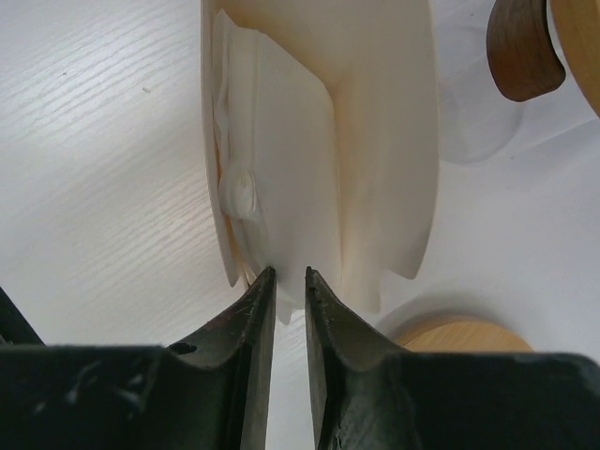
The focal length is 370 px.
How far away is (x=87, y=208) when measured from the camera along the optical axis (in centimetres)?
20.4

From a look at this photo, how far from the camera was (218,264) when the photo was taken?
0.704 feet

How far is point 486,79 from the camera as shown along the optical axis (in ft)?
0.736

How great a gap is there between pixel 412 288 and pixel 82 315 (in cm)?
19.7

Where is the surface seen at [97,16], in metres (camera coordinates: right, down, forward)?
(-0.110, -0.114, 0.196)

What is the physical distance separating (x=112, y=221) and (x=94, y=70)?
0.272ft

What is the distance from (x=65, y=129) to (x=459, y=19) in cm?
23.7

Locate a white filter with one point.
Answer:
(309, 141)

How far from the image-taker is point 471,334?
0.691 feet

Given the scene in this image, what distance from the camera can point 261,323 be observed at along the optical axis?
92mm

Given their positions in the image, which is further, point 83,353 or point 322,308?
point 322,308

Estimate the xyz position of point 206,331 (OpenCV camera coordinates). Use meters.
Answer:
(-0.022, 0.024, 0.085)

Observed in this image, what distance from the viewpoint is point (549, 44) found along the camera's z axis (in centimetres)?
11.8

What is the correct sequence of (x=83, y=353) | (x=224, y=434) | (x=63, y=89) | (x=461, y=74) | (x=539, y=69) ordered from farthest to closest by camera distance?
(x=461, y=74)
(x=63, y=89)
(x=539, y=69)
(x=224, y=434)
(x=83, y=353)

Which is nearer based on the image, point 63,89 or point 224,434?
point 224,434

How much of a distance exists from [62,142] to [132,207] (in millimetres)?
51

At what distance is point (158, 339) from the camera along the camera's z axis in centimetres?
21.5

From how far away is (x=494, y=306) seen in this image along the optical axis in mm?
237
